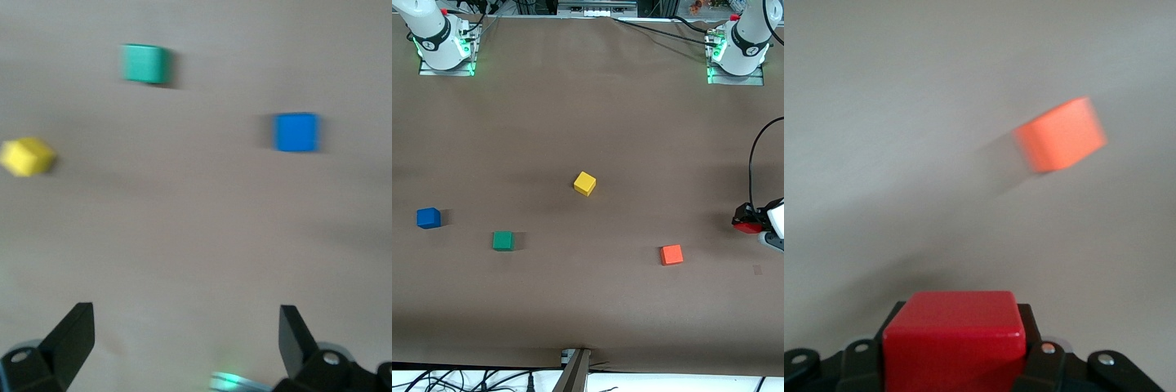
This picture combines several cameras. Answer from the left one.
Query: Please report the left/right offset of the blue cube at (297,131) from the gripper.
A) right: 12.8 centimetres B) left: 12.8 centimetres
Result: A
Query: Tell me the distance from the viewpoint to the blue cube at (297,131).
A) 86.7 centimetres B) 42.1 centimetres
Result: B
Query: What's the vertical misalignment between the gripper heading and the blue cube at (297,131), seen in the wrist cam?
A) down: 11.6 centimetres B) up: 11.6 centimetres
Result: B
